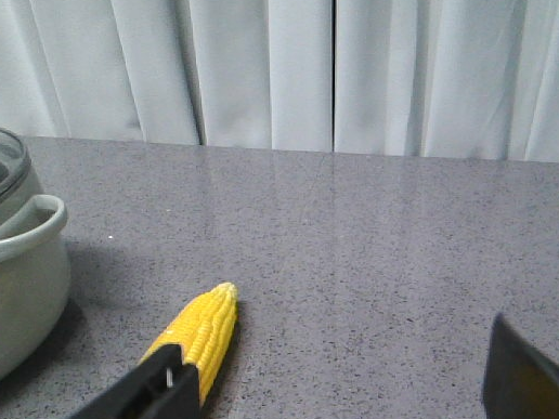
From the camera's view, if a tape measure were pulled out from the gripper to reach the corn, which way would it extend, right or left?
left
Would moving the gripper left in the camera's view bring it closer to the corn?
yes
To centre the pot seen at (17, 288) by trimming the frame, which side should I trim, left or right?
right
